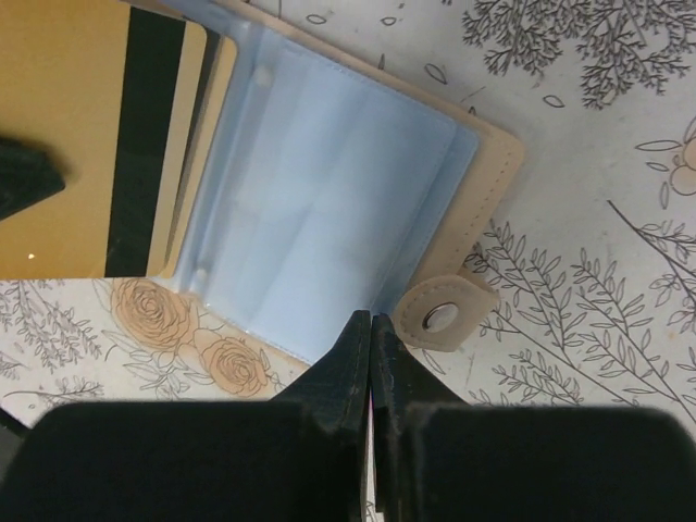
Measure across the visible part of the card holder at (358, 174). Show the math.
Physical span ~ 9.7 cm
Opposite edges: (243, 329), (371, 67)
Span in pixels = sqrt((371 - 243)**2 + (329 - 67)**2) = 292 px
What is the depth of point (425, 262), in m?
0.145
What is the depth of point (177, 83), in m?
0.133
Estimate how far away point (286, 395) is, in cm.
8.3
